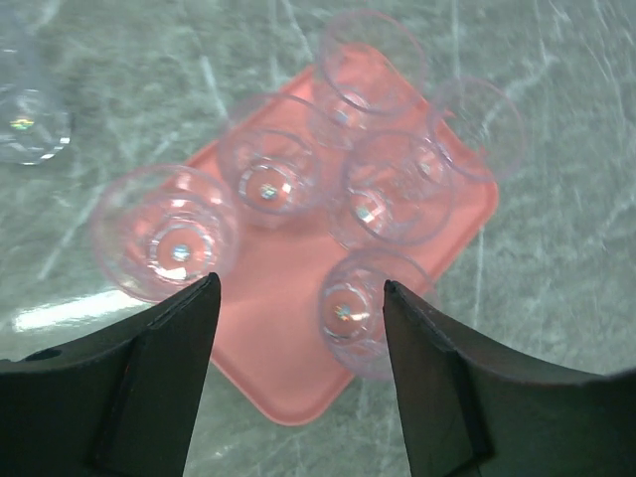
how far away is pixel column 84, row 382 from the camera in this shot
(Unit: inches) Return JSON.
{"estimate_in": 2.6}

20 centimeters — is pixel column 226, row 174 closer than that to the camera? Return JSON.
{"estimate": false}

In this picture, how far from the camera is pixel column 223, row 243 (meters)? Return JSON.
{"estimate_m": 0.320}

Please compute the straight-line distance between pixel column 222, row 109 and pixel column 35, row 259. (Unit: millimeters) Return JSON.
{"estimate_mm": 190}

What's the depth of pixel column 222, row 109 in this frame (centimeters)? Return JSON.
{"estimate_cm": 34.3}

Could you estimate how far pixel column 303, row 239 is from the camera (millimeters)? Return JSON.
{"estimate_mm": 337}

